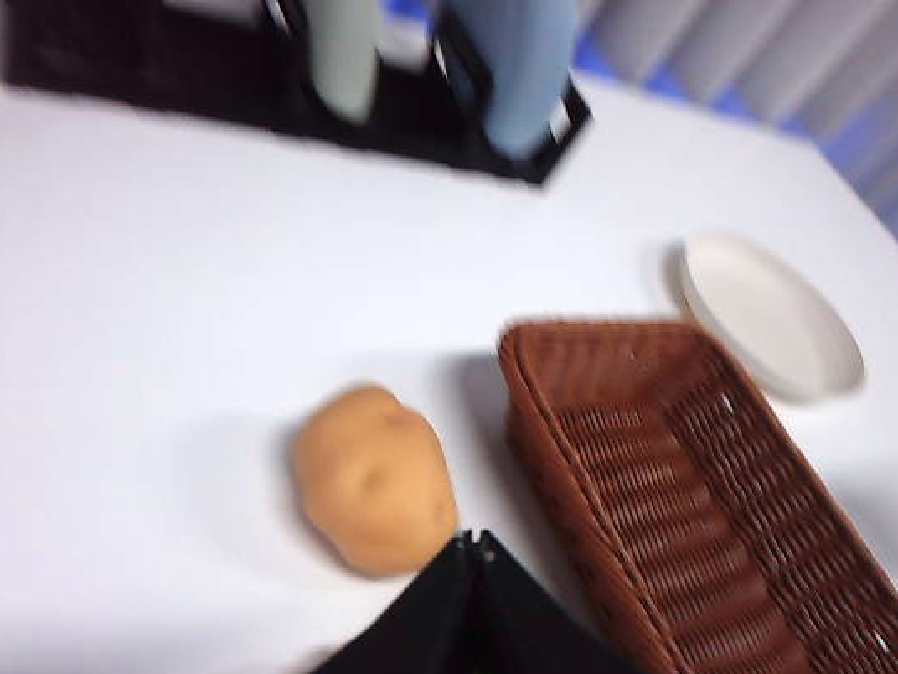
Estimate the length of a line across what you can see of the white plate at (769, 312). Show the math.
True span ≈ 19.5 cm
Edges: (685, 239), (845, 395)
Span in the image = √((845 − 685)² + (395 − 239)²) = 223 px
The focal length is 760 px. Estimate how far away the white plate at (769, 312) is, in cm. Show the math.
Depth = focal length × true span ÷ span in the image = 760 × 19.5 ÷ 223 = 66.5 cm
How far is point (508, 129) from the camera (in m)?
0.59
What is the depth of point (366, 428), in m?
0.33
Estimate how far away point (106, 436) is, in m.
0.34
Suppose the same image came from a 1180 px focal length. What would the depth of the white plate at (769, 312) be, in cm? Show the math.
Depth = focal length × true span ÷ span in the image = 1180 × 19.5 ÷ 223 = 103.2 cm
